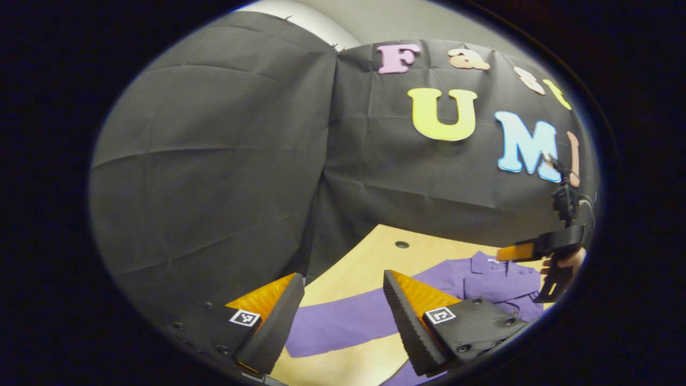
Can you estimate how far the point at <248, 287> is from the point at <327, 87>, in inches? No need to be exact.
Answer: ~54 inches
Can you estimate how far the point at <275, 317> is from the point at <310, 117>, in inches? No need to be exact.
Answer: ~38 inches
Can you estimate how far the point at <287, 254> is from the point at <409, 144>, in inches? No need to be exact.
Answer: ~35 inches
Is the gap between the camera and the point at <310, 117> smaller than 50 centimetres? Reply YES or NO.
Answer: NO
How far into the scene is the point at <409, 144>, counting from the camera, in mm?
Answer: ~709 millimetres
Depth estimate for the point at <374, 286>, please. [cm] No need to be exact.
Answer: ~34 centimetres
